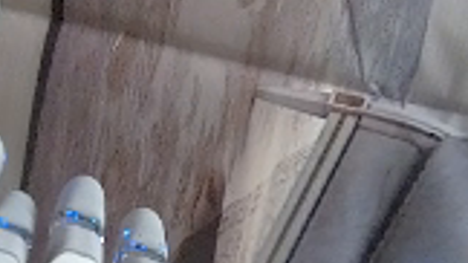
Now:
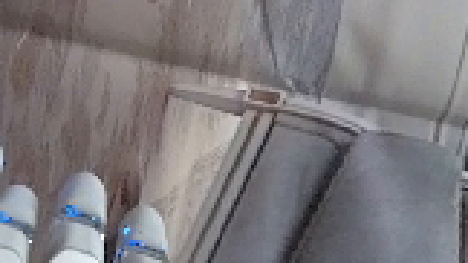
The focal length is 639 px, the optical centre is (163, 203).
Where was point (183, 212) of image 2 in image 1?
[265, 210]
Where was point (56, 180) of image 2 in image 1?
[145, 176]
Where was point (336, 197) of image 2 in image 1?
[417, 201]
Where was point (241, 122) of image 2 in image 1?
[325, 125]
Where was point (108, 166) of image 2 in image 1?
[195, 164]
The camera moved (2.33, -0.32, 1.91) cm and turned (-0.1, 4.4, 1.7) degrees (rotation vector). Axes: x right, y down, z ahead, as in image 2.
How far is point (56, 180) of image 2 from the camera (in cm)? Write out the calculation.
In image 1: (145, 176)
Lens distortion: small
Corrected for the turn = (145, 176) rotated by (0.1, -4.4, -1.7) degrees = (95, 176)
Parallax in x = 95 - 56 = 39 px
Pixels from centre = 95 - 163 = -68 px
Depth = (focal length * move right - pixels from centre * move ahead) / parallax = (639 * 2.33 - (-68) * 1.91) / 39 = (1488.87 - (-129.88)) / 39 = 1618.75 / 39 = 41.5 cm
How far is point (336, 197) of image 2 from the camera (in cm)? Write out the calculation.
In image 1: (417, 201)
Lens distortion: small
Corrected for the turn = (417, 201) rotated by (0.1, -4.4, -1.7) degrees = (362, 193)
Parallax in x = 362 - 336 = 26 px
Pixels from centre = 362 - 163 = 199 px
Depth = (focal length * move right - pixels from centre * move ahead) / parallax = (639 * 2.33 - 199 * 1.91) / 26 = (1488.87 - 380.09) / 26 = 1108.78 / 26 = 42.6 cm
